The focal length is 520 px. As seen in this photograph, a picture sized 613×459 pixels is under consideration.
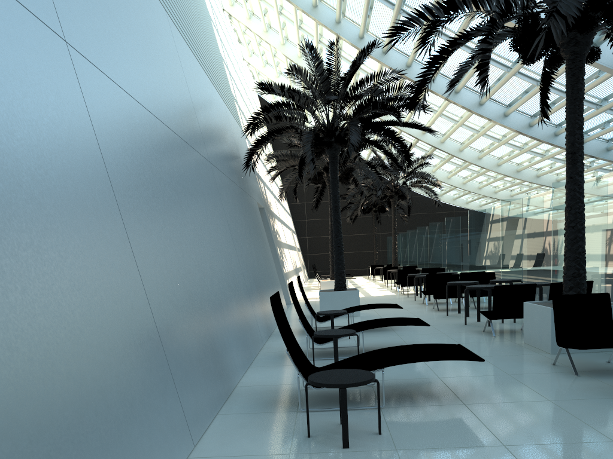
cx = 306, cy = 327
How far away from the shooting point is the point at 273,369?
23.8ft

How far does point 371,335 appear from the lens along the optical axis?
977cm

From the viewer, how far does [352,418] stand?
4847 mm

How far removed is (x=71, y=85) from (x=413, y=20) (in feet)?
17.3

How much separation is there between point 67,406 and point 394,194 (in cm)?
2439

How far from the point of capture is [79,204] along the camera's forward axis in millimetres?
3384

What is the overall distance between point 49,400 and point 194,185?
5186 millimetres

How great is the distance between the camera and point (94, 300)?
10.6 ft

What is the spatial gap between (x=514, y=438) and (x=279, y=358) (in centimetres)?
436

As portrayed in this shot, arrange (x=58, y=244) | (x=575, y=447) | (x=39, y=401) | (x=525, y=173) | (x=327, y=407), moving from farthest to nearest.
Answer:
(x=525, y=173) > (x=327, y=407) > (x=575, y=447) > (x=58, y=244) > (x=39, y=401)

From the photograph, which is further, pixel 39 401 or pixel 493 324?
pixel 493 324

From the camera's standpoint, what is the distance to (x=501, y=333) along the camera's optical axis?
9251 mm

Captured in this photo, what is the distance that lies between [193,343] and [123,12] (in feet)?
12.7

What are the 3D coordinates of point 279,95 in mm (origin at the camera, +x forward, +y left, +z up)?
(11591, 605, 5142)

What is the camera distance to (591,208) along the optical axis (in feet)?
30.5

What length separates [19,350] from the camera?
2.36m

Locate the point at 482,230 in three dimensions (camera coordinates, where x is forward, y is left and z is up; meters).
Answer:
(15.35, -5.17, 2.81)

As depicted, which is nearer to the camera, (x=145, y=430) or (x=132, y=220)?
(x=145, y=430)

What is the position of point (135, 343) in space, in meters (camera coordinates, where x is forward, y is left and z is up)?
(3.68, 1.20, -0.12)

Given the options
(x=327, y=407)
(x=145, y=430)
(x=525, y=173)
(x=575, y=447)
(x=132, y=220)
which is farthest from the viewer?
(x=525, y=173)

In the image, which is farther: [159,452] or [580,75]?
[580,75]

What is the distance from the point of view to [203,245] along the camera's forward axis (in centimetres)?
667

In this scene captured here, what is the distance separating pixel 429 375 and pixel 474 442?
2.31 m
